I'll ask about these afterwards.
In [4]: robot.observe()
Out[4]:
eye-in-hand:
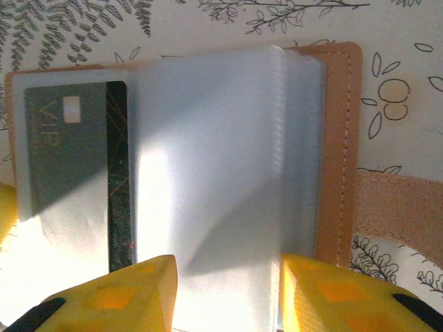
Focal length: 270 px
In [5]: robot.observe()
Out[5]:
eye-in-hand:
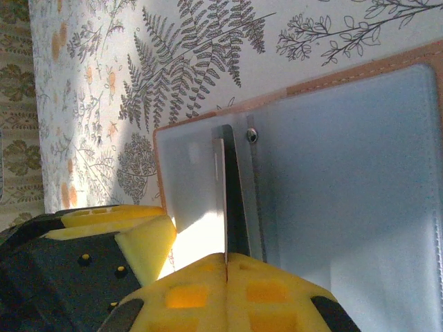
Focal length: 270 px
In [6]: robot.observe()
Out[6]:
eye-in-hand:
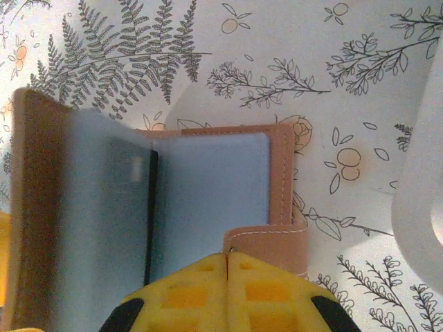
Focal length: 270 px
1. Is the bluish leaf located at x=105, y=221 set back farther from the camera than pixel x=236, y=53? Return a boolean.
False
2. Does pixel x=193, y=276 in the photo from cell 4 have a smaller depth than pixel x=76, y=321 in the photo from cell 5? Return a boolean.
True
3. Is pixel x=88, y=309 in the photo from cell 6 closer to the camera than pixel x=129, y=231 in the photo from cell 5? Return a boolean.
True
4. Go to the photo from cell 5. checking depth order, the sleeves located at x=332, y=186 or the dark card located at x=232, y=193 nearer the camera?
The sleeves.
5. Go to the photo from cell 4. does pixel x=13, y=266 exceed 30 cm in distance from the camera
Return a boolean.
False
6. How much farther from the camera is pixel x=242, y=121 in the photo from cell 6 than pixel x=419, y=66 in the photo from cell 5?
5.0 cm.
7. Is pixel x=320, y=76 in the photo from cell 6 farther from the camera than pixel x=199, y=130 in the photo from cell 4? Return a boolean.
True
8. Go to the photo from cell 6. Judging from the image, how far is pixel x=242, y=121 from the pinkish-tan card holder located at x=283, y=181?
Approx. 3.6 cm.
